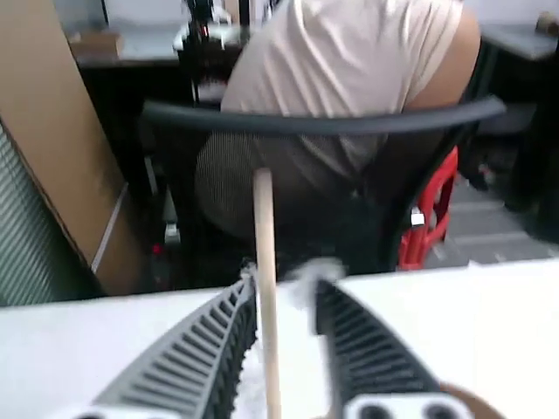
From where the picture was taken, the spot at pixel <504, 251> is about 175.5 cm away.
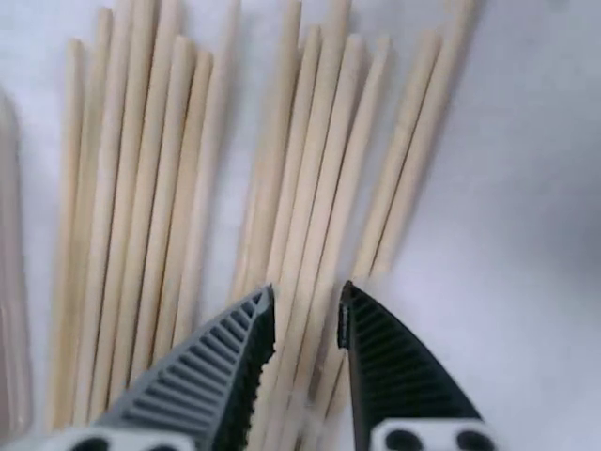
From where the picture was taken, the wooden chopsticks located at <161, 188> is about 13.4 cm away.
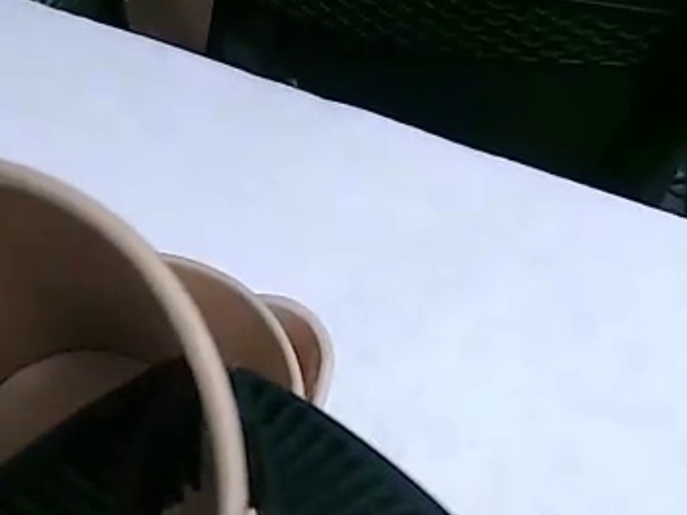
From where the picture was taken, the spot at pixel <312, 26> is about 73.6 cm away.
